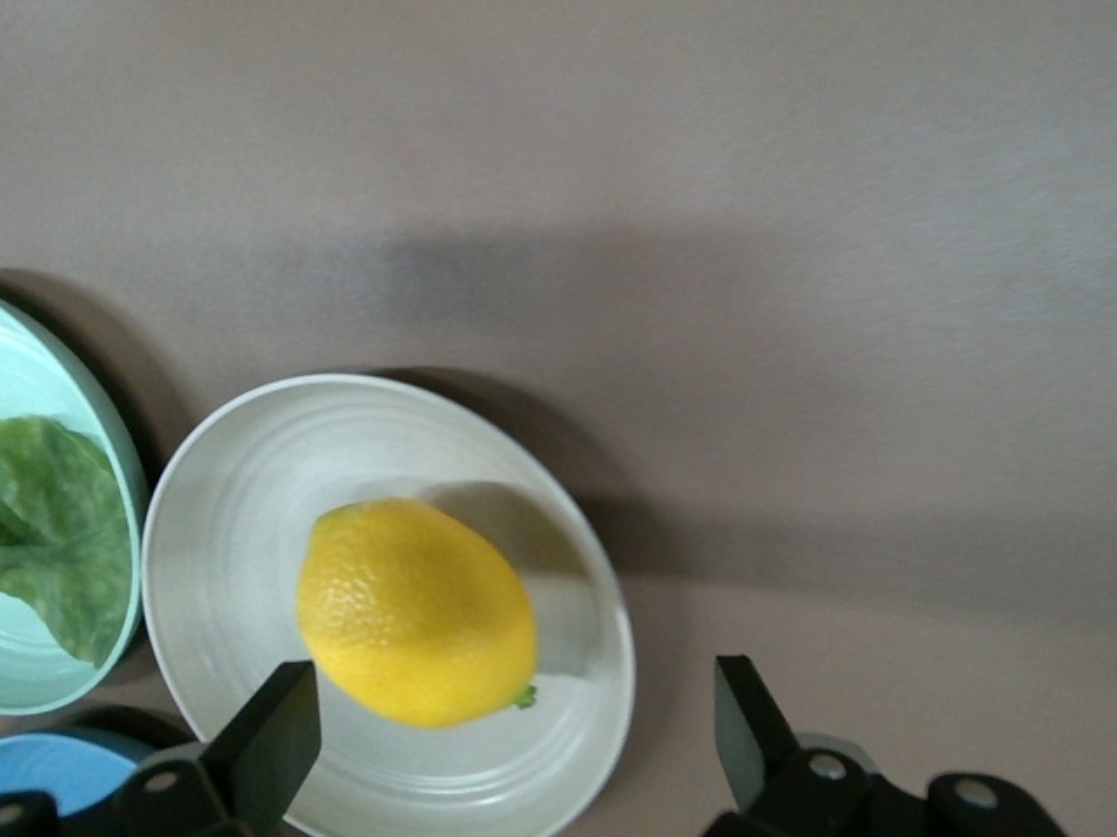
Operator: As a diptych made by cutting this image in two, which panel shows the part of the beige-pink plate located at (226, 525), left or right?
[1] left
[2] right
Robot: [1] left
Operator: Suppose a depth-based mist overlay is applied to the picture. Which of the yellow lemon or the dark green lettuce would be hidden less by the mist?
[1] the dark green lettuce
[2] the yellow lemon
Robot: [2] the yellow lemon
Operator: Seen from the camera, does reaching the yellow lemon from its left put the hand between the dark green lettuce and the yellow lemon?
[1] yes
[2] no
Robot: [1] yes
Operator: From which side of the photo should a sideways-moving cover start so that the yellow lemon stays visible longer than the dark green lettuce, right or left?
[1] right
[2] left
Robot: [2] left
